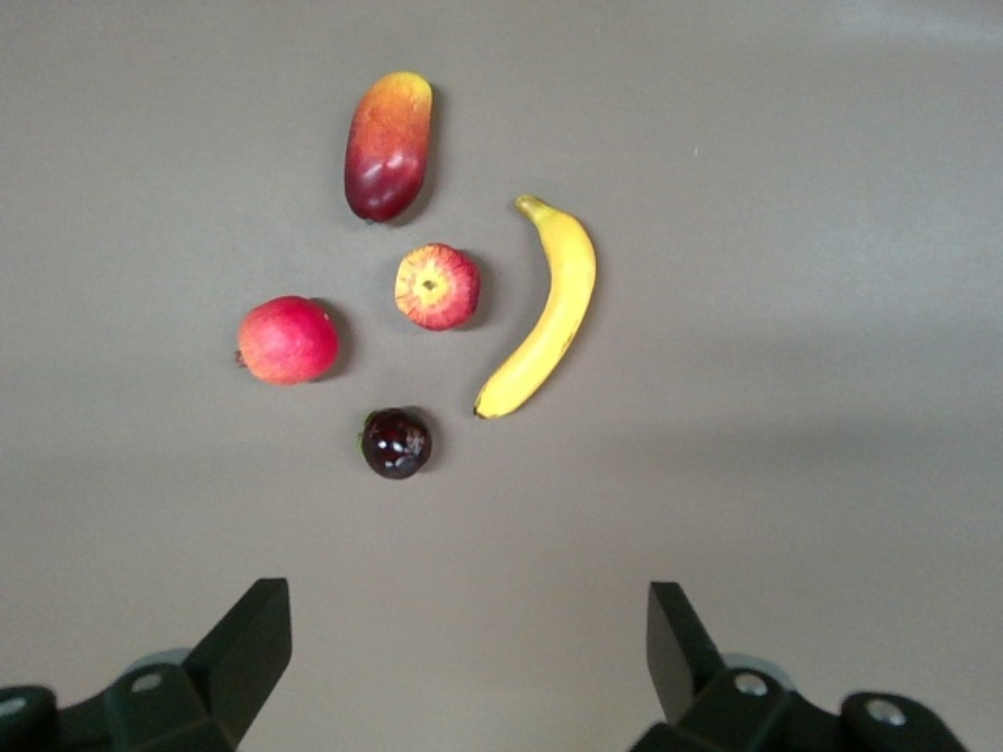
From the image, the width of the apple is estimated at 6.6 cm.
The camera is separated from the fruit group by 50.3 cm.
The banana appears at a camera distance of 49.3 cm.
